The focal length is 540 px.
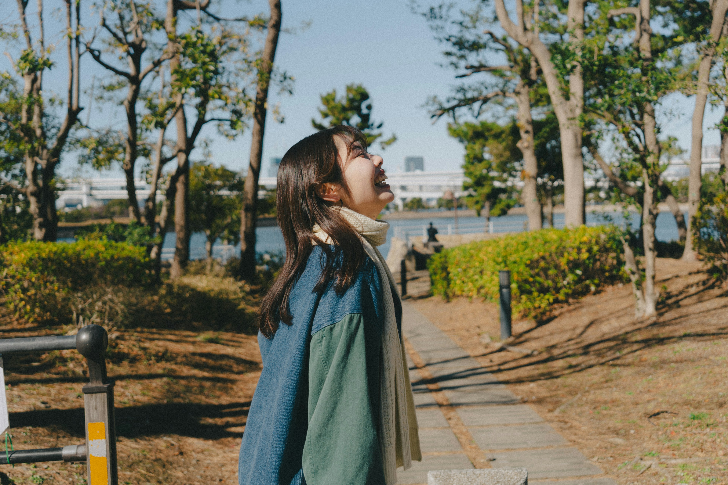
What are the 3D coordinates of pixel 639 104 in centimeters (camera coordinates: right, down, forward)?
(347, -175, 687)

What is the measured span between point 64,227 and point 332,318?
2676cm

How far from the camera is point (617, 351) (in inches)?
245

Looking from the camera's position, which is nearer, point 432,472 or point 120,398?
point 432,472

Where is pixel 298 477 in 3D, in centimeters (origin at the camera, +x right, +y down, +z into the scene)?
(-16, 59, 136)

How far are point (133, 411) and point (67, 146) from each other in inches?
298

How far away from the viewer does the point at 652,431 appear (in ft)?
13.6

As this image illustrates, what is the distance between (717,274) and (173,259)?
410 inches

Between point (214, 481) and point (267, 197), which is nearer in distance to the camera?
point (214, 481)

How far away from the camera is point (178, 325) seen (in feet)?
27.3

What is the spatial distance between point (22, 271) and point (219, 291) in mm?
3749

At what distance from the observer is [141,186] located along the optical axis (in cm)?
2702

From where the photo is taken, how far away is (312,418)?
1.31m

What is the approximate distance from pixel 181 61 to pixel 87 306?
5.06 m

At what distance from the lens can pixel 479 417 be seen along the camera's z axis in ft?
16.3

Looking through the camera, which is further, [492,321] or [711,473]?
[492,321]

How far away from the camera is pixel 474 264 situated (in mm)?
10062

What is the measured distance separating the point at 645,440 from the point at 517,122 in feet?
60.3

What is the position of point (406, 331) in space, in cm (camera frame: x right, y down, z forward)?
(75, 155, 949)

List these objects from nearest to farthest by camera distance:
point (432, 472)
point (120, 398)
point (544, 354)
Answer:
1. point (432, 472)
2. point (120, 398)
3. point (544, 354)

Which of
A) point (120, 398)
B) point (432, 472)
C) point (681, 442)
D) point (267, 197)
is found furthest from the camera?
point (267, 197)

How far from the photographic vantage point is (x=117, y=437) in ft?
13.5

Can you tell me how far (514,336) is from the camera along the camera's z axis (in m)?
7.90
